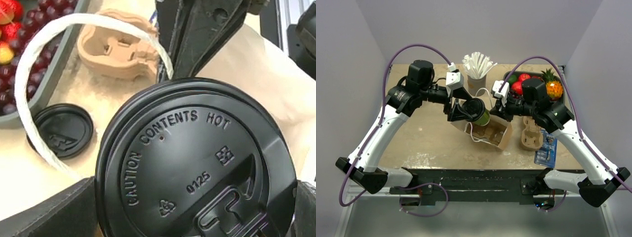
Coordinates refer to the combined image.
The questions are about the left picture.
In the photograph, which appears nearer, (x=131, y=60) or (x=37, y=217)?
(x=37, y=217)

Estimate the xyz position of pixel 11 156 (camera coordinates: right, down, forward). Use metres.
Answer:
(-0.211, 0.055, 0.552)

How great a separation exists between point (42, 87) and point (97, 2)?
240 mm

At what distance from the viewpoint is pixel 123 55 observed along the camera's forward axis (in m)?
0.591

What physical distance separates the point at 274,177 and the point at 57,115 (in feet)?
1.551

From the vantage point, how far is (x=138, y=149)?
0.139 metres

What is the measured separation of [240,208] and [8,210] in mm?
452

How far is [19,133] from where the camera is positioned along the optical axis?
0.569 m

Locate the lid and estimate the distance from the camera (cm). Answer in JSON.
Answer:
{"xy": [195, 183], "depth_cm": 14.0}

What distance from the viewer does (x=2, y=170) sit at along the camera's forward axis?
54.3 cm

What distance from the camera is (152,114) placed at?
0.139 m

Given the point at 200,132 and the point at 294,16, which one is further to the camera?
the point at 294,16

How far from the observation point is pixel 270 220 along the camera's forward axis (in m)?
0.140

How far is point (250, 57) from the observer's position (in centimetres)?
26.0

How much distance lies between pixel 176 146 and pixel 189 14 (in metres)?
0.078

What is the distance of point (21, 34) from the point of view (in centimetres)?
60.6

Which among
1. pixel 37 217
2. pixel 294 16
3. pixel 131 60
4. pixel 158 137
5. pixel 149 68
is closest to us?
pixel 37 217

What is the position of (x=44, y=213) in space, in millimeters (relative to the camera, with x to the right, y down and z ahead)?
(-33, 28, 109)

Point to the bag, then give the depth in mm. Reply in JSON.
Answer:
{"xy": [304, 104], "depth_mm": 254}
